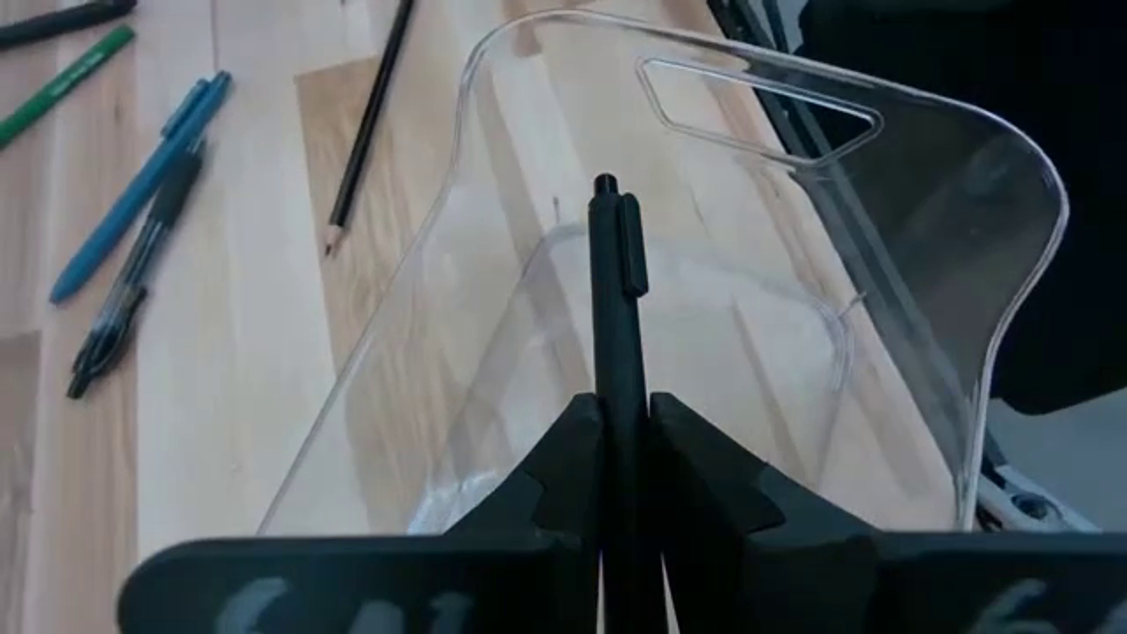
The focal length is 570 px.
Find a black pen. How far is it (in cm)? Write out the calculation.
Pixel: (108, 340)
Opposite edges: (78, 397), (203, 145)
Apparent size = √((203 - 78)² + (397 - 145)²) = 281 px
Actual size ≈ 13.6 cm
Distance = focal length × actual size / apparent size = 570 × 13.6 / 281 = 27.6 cm
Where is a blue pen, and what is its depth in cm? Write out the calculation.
Pixel: (198, 108)
Opposite edges: (61, 302), (222, 73)
Apparent size = √((222 - 61)² + (302 - 73)²) = 280 px
Actual size ≈ 14.2 cm
Distance = focal length × actual size / apparent size = 570 × 14.2 / 280 = 28.9 cm
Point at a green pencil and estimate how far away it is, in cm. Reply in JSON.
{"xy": [41, 103], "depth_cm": 30.9}
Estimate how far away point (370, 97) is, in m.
0.30
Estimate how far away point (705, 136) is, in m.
0.29
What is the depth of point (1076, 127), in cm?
48.0
